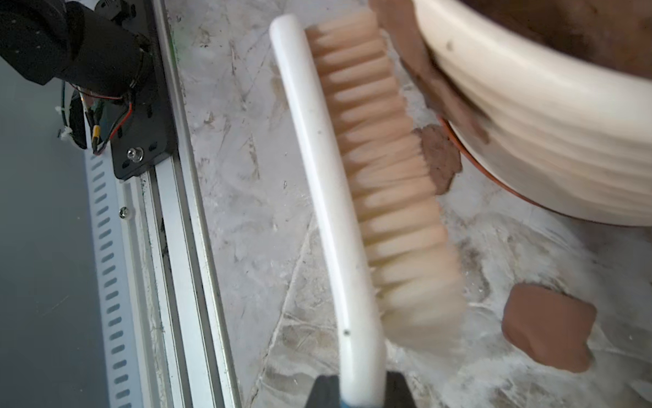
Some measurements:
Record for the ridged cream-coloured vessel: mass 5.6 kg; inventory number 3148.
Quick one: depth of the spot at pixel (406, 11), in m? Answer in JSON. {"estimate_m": 0.075}
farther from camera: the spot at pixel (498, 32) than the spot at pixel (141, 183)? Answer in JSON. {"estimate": false}
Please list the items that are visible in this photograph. The items in view are a white brush with pale bristles, a ridged cream-coloured pot, brown clay-like pieces, a marbled surface, a metal rail and a black mechanical part with wires.
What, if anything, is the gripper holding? A white-handled brush
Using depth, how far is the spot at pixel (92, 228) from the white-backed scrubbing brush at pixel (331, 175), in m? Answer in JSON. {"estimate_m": 0.374}
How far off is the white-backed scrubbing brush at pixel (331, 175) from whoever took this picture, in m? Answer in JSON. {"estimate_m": 0.088}
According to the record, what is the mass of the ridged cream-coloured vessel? The recorded mass of the vessel is 5.6 kg.
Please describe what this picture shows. A gripper holds a white brush over a marbled surface, beside a cream-coloured pot and some brown clay-like pieces, with a metal rail and black mechanical equipment on the left.
